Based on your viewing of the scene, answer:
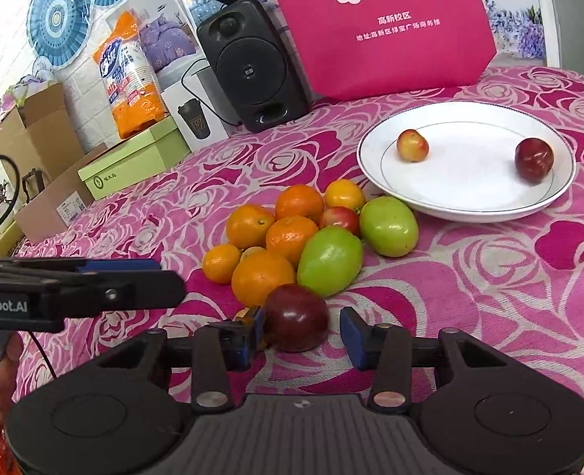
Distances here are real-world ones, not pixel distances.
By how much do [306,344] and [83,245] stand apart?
484 millimetres

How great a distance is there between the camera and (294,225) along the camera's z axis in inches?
8.42

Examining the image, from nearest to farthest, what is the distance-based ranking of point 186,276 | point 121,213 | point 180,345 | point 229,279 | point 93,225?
point 180,345, point 229,279, point 186,276, point 121,213, point 93,225

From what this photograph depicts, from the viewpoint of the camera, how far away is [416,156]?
0.254 meters

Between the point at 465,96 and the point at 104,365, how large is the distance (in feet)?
1.452

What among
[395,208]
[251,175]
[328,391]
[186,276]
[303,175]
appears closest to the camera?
[328,391]

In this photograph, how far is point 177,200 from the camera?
1.305 feet

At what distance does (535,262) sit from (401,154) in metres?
0.162

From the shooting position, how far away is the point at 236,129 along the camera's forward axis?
0.567m

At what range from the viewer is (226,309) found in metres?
0.214

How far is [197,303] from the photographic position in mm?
228

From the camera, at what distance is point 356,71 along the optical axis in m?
0.392

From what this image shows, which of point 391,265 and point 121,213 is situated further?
point 121,213

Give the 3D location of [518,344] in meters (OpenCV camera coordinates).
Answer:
(0.106, 0.051, 0.107)

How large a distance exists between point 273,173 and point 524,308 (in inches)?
11.66

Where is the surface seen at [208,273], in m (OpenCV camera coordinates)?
(-0.066, 0.029, 0.233)

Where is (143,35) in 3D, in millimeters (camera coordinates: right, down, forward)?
(-333, -443, 496)

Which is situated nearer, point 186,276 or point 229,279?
point 229,279

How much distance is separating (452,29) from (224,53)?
34.5 centimetres

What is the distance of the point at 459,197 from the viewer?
0.209m

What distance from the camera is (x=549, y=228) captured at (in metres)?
0.151

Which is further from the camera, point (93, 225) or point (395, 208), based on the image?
point (93, 225)

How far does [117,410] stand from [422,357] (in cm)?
8.3
